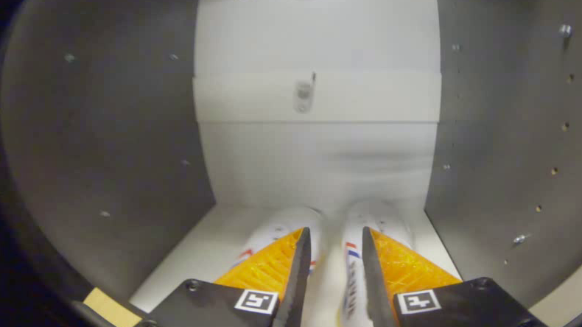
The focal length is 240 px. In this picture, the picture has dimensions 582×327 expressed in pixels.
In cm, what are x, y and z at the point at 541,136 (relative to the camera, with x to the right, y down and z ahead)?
(14.0, -1.2, 8.1)

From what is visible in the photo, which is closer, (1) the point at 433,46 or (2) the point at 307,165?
(1) the point at 433,46

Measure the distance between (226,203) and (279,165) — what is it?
0.14 metres

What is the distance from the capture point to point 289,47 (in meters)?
0.27

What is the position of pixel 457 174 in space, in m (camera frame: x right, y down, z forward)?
(0.169, 0.019, 0.208)

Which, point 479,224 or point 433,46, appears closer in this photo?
point 479,224

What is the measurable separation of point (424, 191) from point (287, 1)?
357 millimetres

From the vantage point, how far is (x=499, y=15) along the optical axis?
9.3 cm

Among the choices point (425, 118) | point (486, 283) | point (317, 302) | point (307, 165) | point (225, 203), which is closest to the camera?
point (486, 283)

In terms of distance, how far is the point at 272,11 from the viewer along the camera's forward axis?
25.7 centimetres

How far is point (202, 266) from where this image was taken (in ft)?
0.84

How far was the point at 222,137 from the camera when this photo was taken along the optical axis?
0.34 m

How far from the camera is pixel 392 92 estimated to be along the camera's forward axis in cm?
26.2

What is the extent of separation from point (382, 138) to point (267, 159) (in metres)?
0.16

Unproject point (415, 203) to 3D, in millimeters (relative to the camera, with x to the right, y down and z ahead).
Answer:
(176, 72, 315)

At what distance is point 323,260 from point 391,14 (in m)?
0.35

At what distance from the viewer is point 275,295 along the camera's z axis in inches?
3.11

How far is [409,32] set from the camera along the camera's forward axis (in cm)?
22.8

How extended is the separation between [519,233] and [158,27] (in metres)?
0.41

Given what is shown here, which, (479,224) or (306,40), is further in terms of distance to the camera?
(306,40)

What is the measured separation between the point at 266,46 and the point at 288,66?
1.75 inches

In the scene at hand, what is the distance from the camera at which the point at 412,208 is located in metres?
0.32

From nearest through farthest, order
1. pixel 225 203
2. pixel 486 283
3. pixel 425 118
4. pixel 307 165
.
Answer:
pixel 486 283
pixel 425 118
pixel 307 165
pixel 225 203
